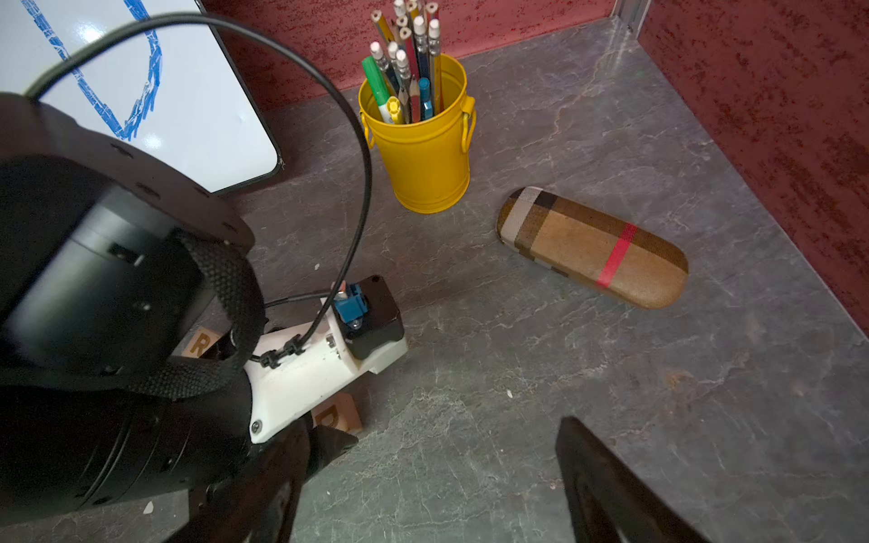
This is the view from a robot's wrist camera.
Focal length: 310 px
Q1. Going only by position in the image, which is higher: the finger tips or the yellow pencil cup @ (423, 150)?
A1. the yellow pencil cup @ (423, 150)

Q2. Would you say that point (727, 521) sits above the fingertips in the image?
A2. no

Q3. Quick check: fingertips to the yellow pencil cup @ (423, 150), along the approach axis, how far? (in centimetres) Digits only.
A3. 22.0

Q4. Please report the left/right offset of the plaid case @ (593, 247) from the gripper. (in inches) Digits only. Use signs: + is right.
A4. 5.4

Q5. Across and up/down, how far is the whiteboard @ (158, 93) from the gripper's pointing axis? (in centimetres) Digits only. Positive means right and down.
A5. (-25.5, -9.5)

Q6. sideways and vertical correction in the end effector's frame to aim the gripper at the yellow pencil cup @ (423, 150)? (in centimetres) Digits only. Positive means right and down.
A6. (-0.7, -5.3)

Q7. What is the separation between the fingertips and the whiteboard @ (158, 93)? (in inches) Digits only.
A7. 14.7

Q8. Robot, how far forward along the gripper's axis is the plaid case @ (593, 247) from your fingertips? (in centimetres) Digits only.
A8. 17.7

